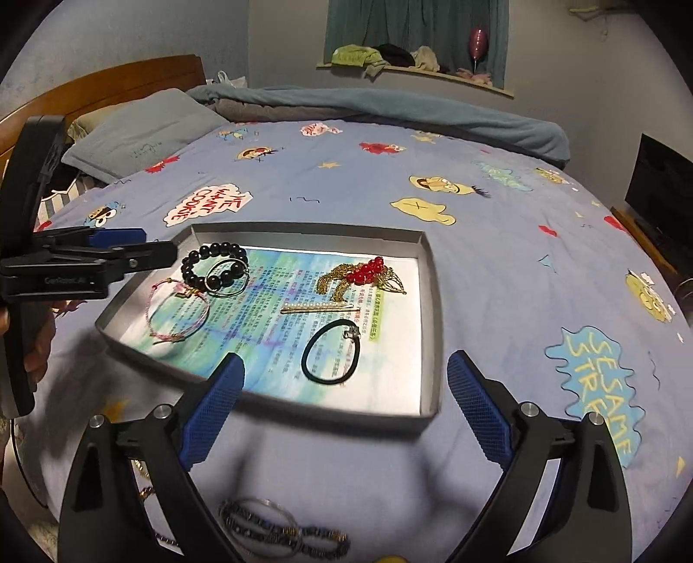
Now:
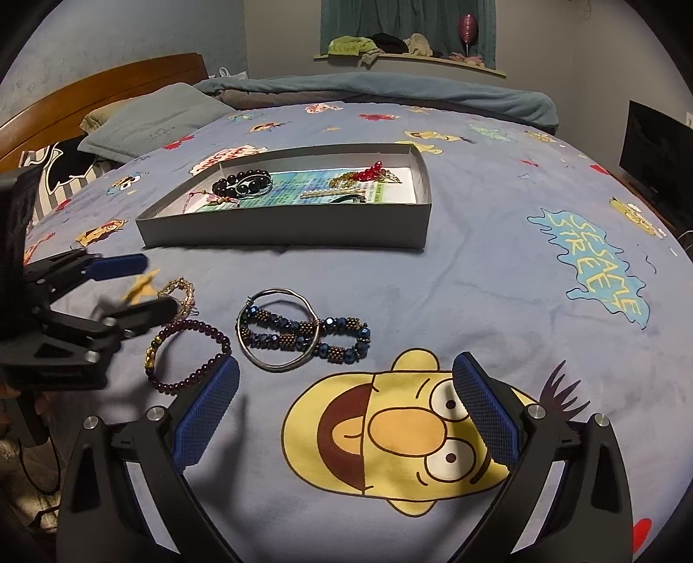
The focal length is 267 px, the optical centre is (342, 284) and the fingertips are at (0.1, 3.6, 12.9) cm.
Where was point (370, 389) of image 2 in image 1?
out of view
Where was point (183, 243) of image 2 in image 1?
[141, 363]
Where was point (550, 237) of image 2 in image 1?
[564, 378]
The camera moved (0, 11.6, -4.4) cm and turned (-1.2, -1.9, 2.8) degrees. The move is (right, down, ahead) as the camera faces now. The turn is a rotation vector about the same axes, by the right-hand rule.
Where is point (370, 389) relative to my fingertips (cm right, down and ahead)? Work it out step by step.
Same point in image 1: out of view, so can't triangulate
Estimated depth: about 12.6 cm
Right of the camera: about 1.4 cm
Down from the camera: about 5.3 cm
Offset = (right, down, depth) - fingertips = (1.4, 5.3, 12.6) - (0.1, 3.6, 12.9) = (1.3, 1.7, -0.3) cm
Between the fingers? maybe
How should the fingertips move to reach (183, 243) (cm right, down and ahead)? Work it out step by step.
Same point in image 1: (141, 363)
Lens distortion: too large to triangulate
Estimated depth: about 22.5 cm
Right of the camera: about -15.5 cm
Down from the camera: about -4.0 cm
Offset = (right, down, depth) - fingertips = (-15.5, -4.0, 22.5) - (0.1, 3.6, 12.9) = (-15.6, -7.6, 9.6) cm
Between the fingers? no
